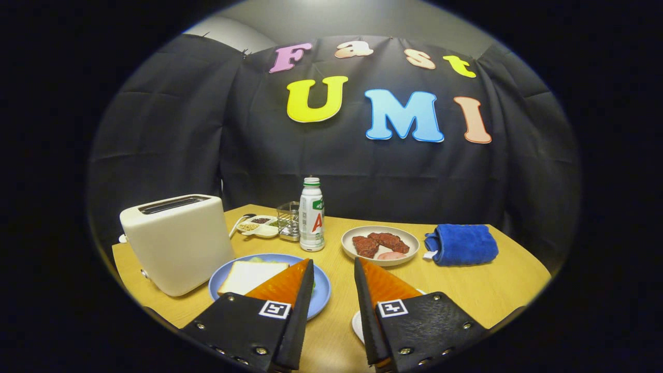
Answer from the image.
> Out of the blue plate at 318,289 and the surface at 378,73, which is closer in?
Pretty sure it's the blue plate at 318,289.
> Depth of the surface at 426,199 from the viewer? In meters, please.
Close to 0.65 m.
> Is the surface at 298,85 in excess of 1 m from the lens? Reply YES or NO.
NO
